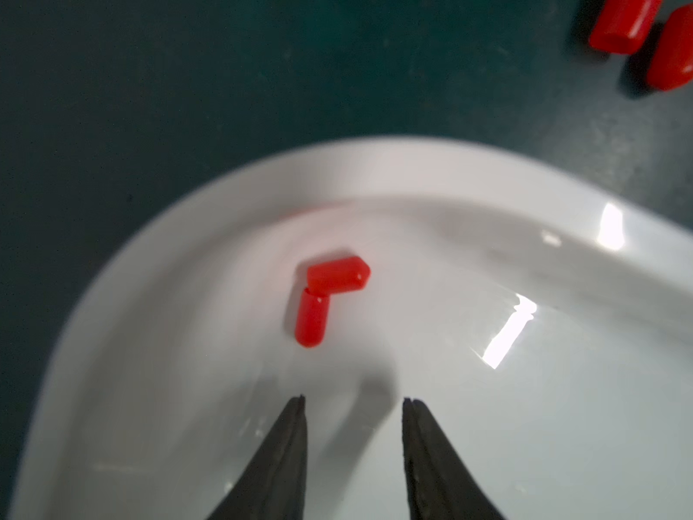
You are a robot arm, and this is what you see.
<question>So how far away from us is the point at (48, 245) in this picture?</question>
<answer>4.1 in</answer>
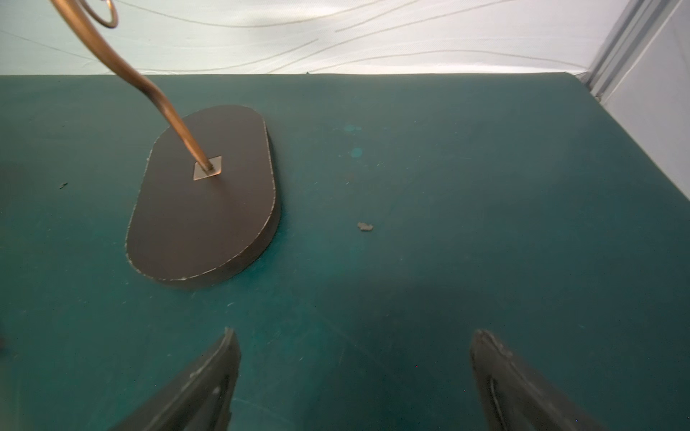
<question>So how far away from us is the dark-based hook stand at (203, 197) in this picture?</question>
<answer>8.7 in</answer>
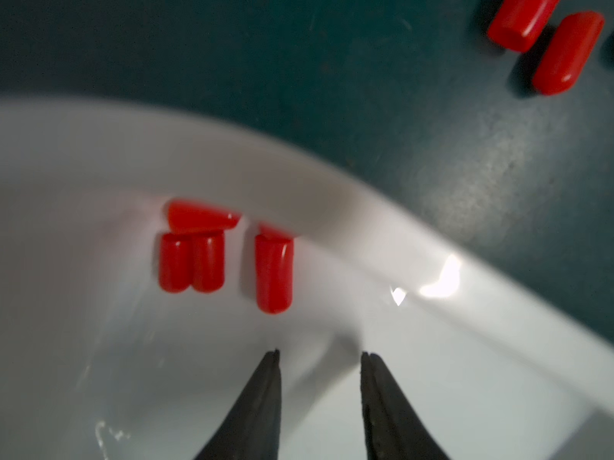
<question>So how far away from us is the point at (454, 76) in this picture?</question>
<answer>2.9 in</answer>
